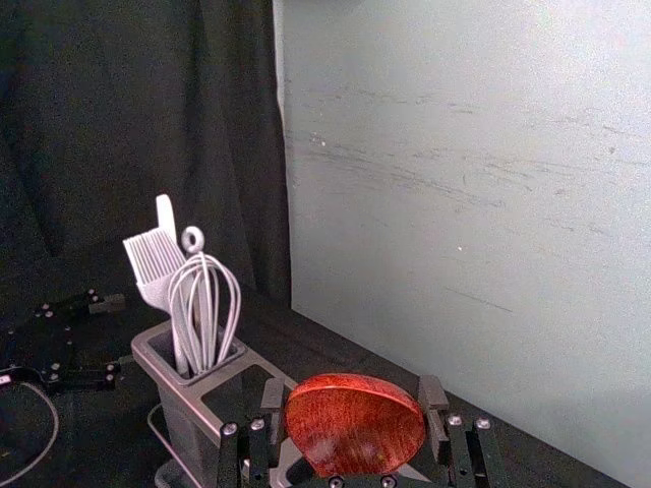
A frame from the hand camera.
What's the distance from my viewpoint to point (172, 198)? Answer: About 851 mm.
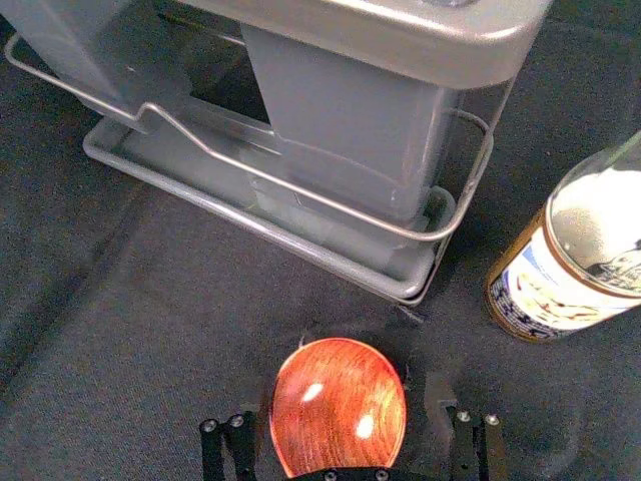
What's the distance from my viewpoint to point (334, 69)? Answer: About 103 mm.
